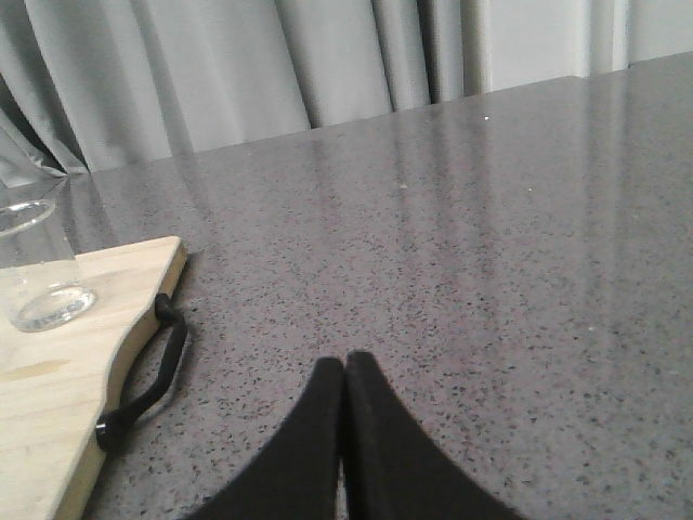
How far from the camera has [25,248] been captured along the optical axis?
0.913 feet

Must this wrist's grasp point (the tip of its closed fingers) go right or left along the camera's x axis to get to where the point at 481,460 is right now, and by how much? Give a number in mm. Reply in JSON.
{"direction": "right", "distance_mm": 45}

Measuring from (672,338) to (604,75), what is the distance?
1.723 ft

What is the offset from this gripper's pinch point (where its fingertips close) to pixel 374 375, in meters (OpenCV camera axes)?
(0.004, -0.008, -0.016)

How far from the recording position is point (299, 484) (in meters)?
0.068

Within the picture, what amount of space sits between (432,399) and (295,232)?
0.685 ft

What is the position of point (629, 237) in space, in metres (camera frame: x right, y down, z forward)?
(0.158, -0.006, 0.303)

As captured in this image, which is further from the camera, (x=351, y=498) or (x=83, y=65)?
(x=83, y=65)

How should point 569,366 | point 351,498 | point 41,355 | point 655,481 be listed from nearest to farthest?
point 351,498
point 655,481
point 569,366
point 41,355

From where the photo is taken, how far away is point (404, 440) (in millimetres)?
80

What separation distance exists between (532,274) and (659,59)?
0.547 m

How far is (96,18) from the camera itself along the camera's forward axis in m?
0.636

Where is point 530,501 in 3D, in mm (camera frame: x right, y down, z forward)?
(57, 81, 171)

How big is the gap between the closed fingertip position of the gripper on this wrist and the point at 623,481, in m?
0.111

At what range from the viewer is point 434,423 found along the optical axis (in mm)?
207

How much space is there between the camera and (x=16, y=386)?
0.249 m

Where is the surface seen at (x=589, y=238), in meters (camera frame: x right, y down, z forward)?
(0.139, -0.006, 0.310)

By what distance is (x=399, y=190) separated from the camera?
43.7cm

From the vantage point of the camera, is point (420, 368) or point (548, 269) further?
point (548, 269)

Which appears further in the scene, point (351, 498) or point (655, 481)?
point (655, 481)

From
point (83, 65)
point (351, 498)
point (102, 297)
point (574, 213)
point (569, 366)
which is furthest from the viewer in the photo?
point (83, 65)

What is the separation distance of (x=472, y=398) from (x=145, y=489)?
0.131 metres

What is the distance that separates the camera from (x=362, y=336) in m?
0.265

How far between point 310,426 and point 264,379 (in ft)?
0.565

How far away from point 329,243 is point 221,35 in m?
0.389

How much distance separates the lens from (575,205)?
13.87 inches

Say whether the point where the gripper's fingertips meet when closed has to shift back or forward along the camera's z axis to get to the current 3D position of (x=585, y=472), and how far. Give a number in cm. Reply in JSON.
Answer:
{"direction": "forward", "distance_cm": 5.9}
